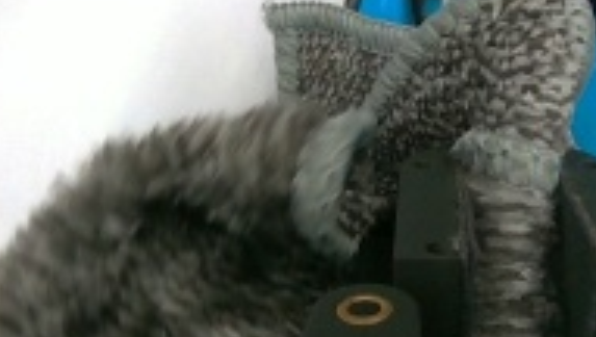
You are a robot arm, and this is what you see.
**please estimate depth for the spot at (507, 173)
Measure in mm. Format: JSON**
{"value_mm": 87}

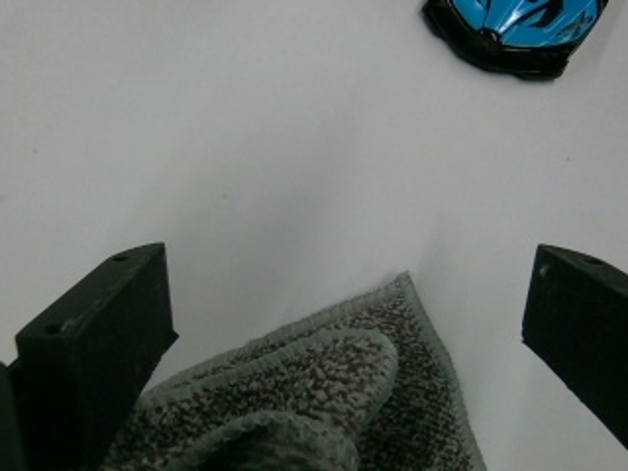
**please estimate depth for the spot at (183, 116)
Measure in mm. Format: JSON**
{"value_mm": 171}

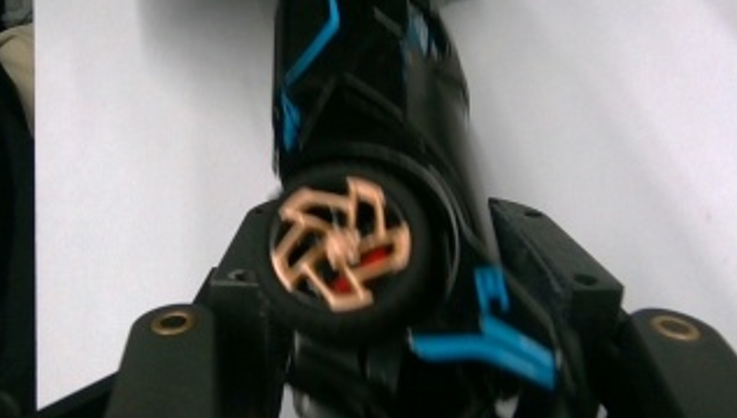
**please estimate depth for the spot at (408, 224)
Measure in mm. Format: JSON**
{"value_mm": 70}

